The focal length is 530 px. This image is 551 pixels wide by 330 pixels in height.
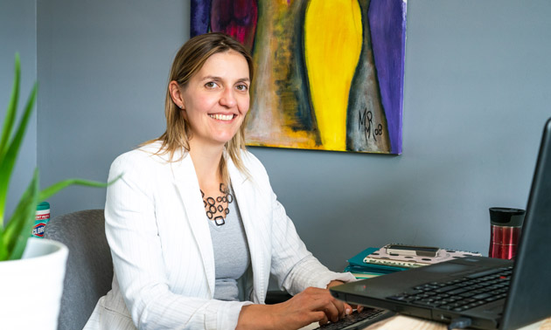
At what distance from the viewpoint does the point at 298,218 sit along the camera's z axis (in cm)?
233

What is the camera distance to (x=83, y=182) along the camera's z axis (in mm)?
414

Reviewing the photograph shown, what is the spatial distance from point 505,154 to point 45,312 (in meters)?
1.78

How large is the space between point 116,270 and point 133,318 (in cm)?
12

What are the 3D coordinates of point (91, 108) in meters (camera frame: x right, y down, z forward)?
(-0.99, -0.30, 2.86)

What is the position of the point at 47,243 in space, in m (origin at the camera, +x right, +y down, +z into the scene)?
(-0.20, 0.07, 0.46)

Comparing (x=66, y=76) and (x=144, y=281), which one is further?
(x=66, y=76)

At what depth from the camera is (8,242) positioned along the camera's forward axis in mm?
431

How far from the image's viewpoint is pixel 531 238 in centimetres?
58

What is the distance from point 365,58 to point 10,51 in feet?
6.51

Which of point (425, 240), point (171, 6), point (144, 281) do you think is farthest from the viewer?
point (171, 6)

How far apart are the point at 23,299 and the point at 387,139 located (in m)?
1.80

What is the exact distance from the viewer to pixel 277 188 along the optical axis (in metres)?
2.38

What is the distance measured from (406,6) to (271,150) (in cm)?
83

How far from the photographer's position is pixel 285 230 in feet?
5.44

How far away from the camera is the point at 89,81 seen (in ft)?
9.38

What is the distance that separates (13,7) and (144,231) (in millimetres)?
2212

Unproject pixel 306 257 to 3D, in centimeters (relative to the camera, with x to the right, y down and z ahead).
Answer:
(9, 28, 160)

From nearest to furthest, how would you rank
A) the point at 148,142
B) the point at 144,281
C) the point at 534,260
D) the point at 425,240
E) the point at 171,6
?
1. the point at 534,260
2. the point at 144,281
3. the point at 148,142
4. the point at 425,240
5. the point at 171,6

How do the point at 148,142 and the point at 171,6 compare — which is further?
the point at 171,6

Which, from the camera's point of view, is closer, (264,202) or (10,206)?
(264,202)

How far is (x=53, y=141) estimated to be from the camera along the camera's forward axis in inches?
117

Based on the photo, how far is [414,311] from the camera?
2.36 feet
